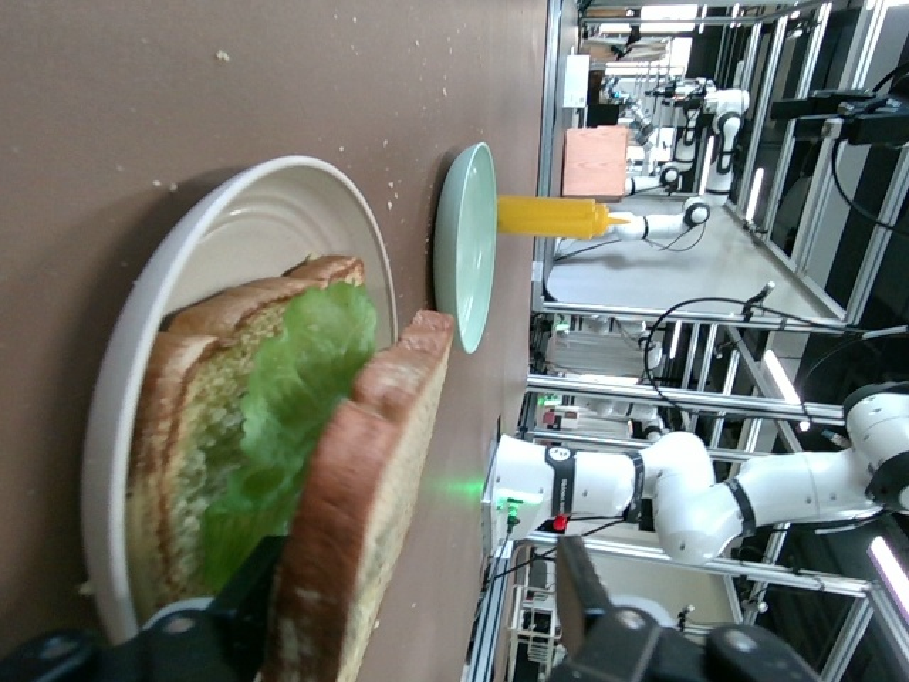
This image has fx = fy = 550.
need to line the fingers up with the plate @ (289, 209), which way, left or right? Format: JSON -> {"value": "left"}
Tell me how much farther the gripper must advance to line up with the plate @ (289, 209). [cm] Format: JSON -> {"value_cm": 6.3}
